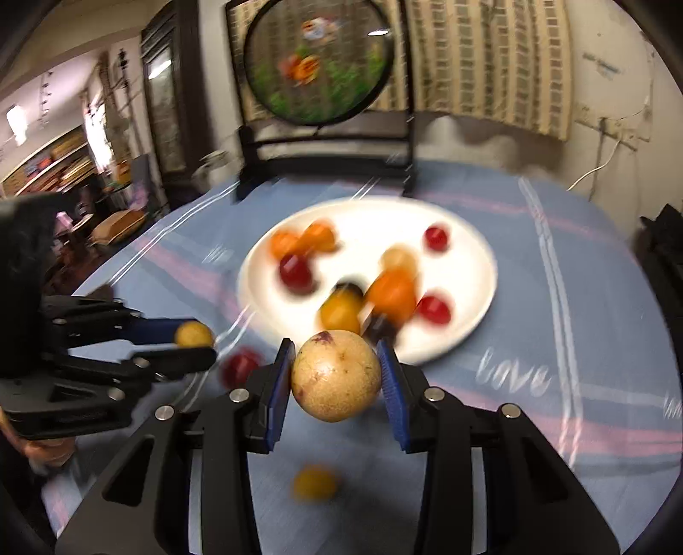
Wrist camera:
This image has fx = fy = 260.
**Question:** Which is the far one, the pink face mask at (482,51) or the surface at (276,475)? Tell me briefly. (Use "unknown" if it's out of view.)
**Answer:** unknown

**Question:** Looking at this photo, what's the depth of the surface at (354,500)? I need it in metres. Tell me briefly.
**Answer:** Its depth is about 0.120 m.

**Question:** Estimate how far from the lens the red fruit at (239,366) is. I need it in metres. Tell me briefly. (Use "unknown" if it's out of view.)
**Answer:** Roughly 0.172 m.

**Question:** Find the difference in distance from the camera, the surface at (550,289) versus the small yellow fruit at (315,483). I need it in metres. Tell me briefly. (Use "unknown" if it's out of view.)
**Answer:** Something like 0.097 m.

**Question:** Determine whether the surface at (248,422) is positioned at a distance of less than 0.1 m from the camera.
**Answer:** yes

